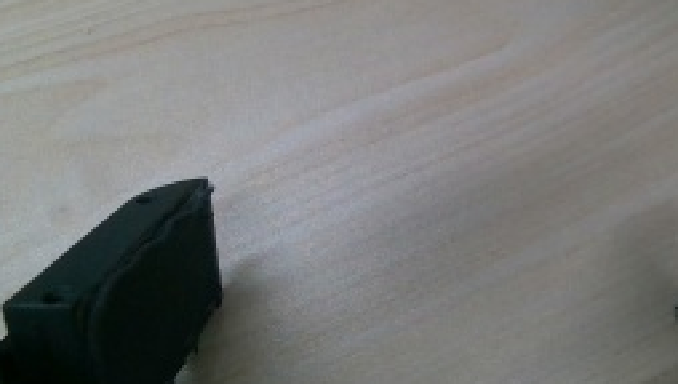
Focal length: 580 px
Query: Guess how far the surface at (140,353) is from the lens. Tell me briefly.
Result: Close to 7.0 cm.
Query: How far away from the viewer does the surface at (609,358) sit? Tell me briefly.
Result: Depth: 9.5 cm.
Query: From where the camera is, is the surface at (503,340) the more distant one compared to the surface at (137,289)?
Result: Yes.
